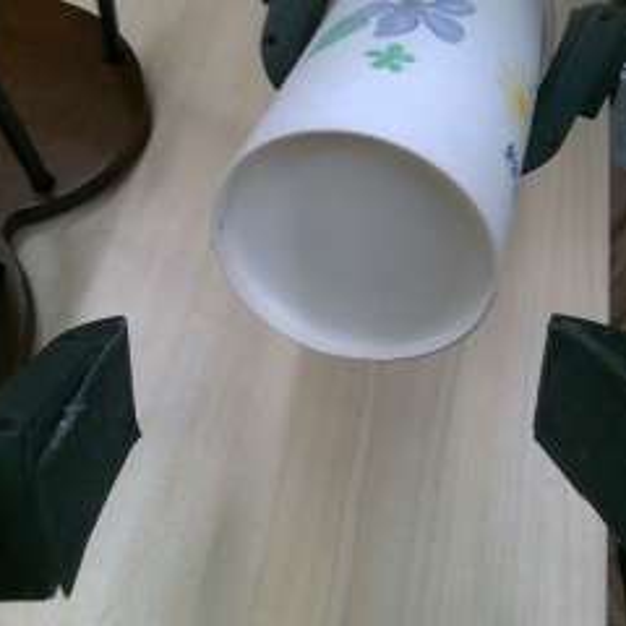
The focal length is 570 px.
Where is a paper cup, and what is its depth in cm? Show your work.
Pixel: (366, 212)
Edges: (247, 140), (511, 191)
Apparent span = √((511 − 247)² + (191 − 140)²) = 269 px
Real span ≈ 4.7 cm
Distance from the camera = focal length × real span / apparent span = 570 × 4.7 / 269 = 10.0 cm
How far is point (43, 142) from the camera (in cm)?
20.8
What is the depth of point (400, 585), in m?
0.171
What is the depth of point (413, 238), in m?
0.100
